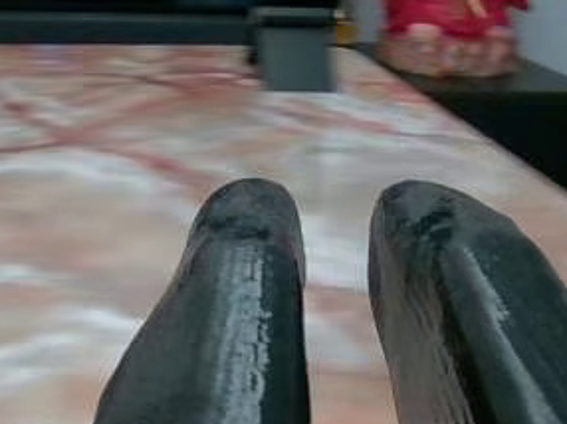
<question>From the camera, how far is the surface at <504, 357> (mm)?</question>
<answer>66 mm</answer>
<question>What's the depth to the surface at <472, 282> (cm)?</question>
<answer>7.3 cm</answer>
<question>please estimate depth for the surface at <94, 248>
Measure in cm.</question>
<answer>37.5 cm</answer>
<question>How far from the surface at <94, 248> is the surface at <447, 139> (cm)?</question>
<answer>31.0 cm</answer>
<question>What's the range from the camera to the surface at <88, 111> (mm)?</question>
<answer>586 mm</answer>
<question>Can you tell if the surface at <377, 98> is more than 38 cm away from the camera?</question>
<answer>yes</answer>
